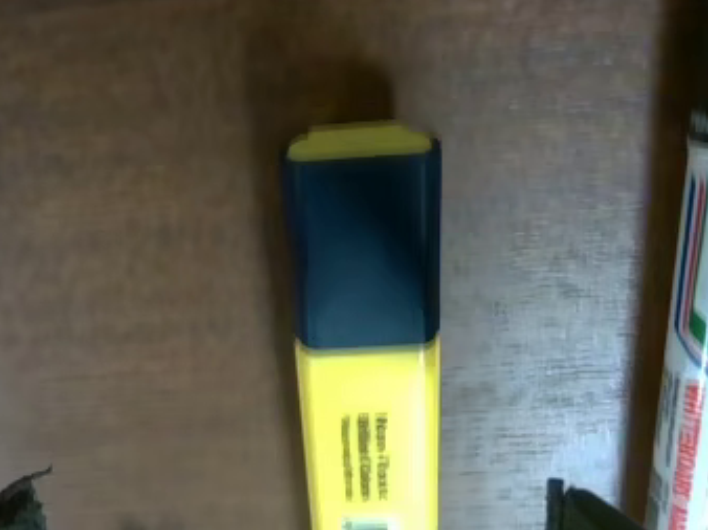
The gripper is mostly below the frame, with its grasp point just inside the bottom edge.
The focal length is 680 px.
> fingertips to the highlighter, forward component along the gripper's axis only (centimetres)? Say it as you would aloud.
Three centimetres
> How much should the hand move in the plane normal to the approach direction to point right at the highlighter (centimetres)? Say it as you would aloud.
One centimetre to the right and zero centimetres up
